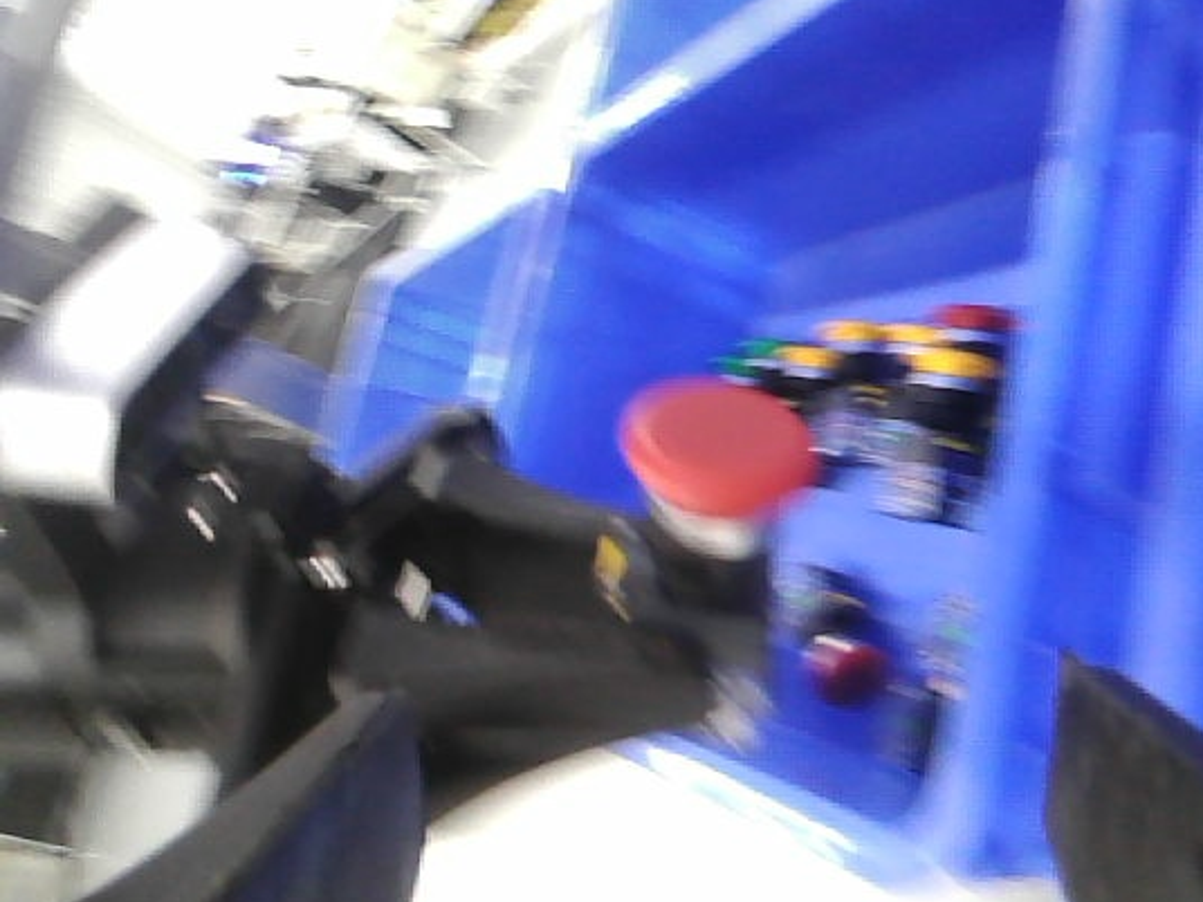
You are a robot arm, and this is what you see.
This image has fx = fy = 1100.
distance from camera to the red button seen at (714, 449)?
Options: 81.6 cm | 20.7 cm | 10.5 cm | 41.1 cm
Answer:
20.7 cm
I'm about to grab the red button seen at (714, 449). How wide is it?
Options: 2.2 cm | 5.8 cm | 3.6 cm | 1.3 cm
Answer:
3.6 cm
